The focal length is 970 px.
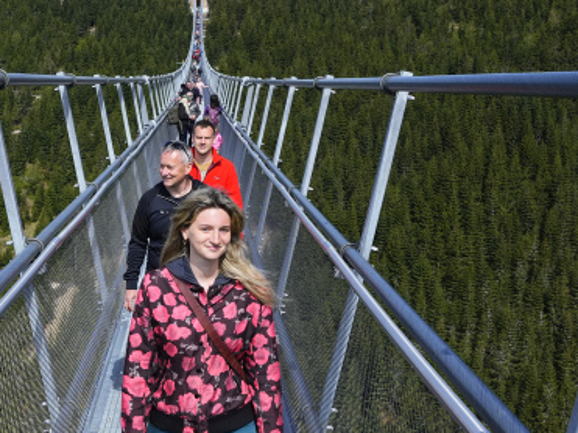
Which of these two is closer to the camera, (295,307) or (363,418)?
(363,418)

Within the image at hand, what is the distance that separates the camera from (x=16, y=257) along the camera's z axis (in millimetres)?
3212

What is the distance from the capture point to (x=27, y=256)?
128 inches

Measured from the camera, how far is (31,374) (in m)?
3.37

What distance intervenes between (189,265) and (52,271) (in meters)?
1.25

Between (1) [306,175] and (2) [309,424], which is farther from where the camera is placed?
(1) [306,175]

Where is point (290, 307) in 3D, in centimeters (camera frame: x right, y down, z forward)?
(0, 49, 521)

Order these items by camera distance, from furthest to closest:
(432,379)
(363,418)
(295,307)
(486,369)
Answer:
1. (486,369)
2. (295,307)
3. (363,418)
4. (432,379)

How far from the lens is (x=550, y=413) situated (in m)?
68.0

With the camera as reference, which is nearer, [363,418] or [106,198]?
[363,418]

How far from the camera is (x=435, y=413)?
88.3 inches

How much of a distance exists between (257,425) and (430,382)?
82cm

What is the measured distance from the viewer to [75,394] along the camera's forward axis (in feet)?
14.5

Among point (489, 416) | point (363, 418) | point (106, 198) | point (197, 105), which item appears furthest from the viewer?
point (197, 105)

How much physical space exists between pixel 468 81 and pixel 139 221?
7.52 feet

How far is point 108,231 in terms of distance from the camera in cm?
612

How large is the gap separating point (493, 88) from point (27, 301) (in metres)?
1.77

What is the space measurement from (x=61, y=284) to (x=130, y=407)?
150 cm

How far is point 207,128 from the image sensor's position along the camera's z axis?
497 centimetres

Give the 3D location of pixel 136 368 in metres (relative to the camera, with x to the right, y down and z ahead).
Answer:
(-0.42, 0.42, 2.63)

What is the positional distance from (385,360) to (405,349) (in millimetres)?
477

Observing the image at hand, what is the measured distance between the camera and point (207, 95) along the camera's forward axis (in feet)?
47.9

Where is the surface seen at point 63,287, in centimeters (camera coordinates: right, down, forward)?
(-97, 31, 410)
